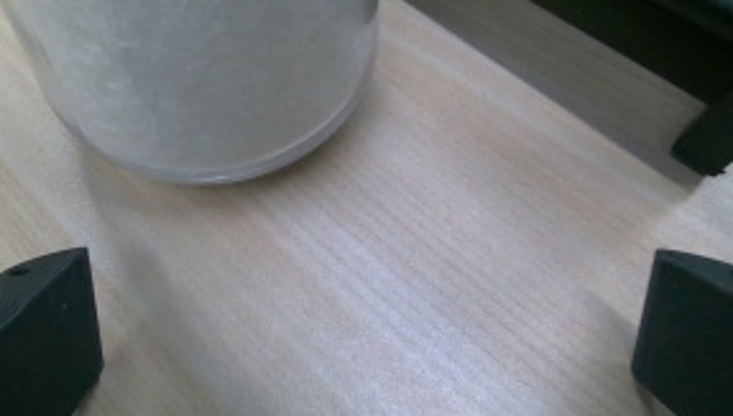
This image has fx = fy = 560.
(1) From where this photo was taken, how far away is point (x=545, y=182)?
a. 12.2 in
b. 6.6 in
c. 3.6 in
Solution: b
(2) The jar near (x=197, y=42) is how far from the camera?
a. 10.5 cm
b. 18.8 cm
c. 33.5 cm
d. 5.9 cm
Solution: a
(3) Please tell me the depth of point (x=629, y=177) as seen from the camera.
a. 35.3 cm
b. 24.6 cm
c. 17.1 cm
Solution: c
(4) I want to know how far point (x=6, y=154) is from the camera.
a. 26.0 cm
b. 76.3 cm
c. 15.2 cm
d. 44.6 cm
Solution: c
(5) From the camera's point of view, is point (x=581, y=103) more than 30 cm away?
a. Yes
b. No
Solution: b
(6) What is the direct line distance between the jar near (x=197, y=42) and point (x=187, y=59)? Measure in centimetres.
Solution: 0.5 cm
